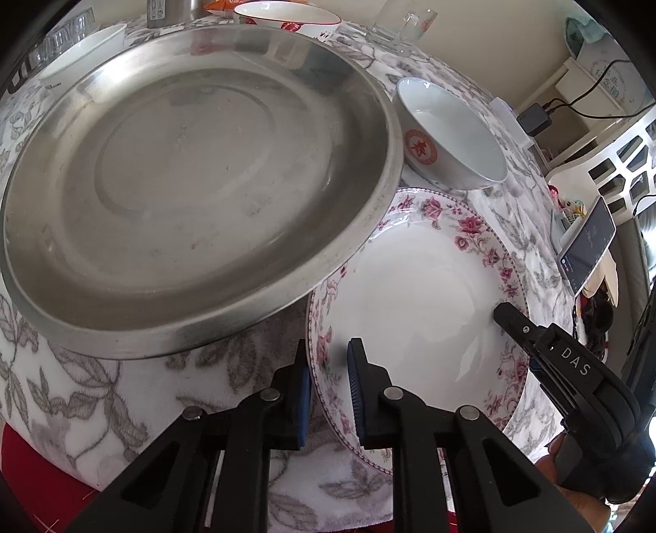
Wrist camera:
Compute the depth of the spot at x=168, y=247 in camera coordinates. Tell me briefly. -> Depth: 95 mm.
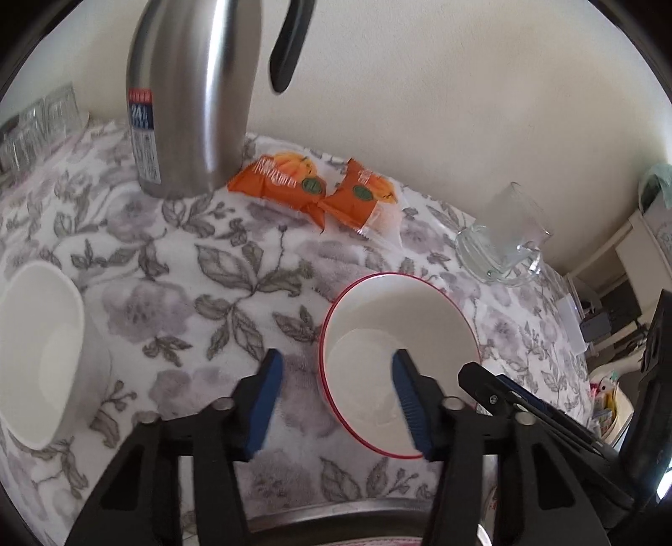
Compute the depth of the spot at x=184, y=365 in camera coordinates. Tell me briefly. -> Depth: 149 mm.
